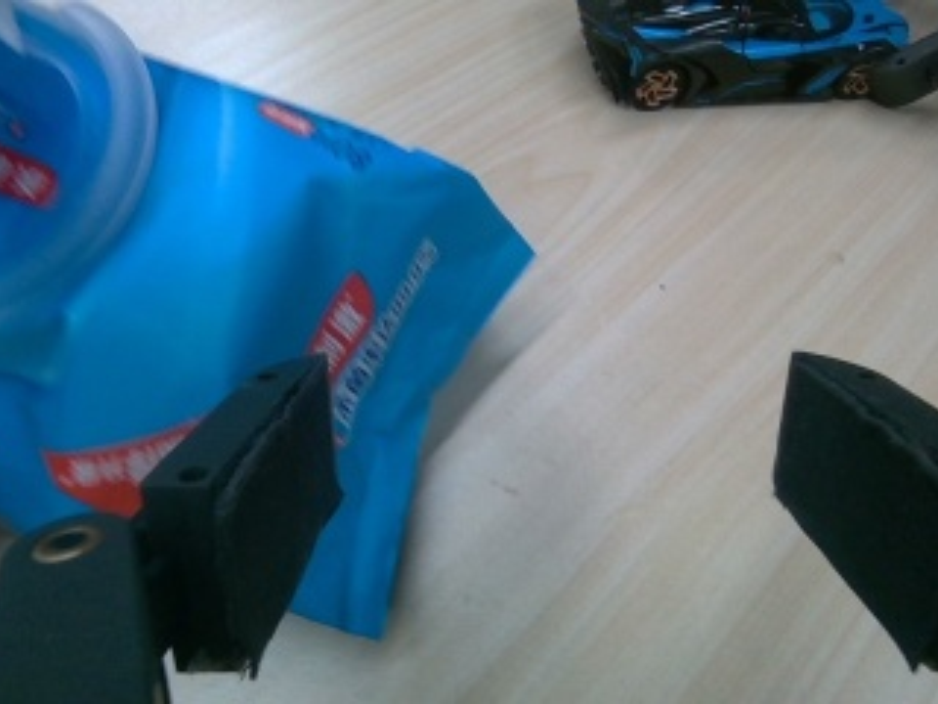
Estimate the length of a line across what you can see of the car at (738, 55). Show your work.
Physical size ~ 12.2 cm
Endpoints: (590, 55), (889, 55)
Size in pixels = 889 - 590 = 299 px
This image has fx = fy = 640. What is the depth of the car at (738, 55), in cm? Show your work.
Depth = focal length * physical size / size in pixels = 640 * 12.2 / 299 = 26.1 cm
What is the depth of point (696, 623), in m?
0.17
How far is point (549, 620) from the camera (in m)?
0.16
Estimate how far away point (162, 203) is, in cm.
12.4
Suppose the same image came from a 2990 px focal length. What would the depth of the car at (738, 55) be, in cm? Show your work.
Depth = focal length * physical size / size in pixels = 2990 * 12.2 / 299 = 122.0 cm
